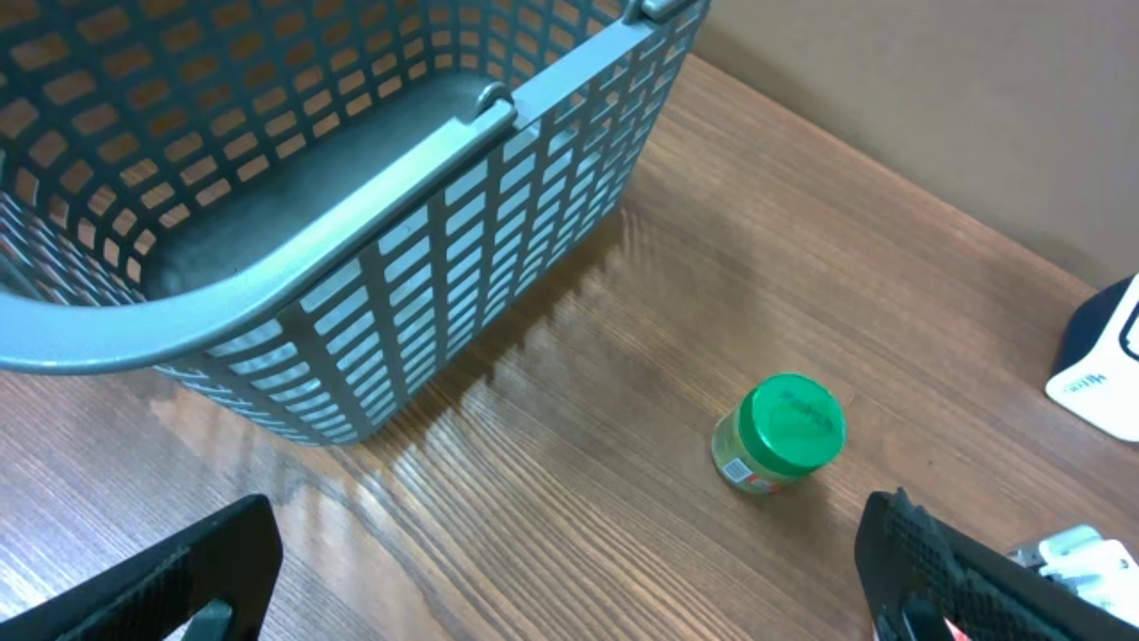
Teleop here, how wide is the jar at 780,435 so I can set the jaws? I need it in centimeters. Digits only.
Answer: 6.3
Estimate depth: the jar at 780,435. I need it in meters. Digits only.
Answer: 0.375
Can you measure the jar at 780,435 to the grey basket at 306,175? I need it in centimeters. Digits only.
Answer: 44.2
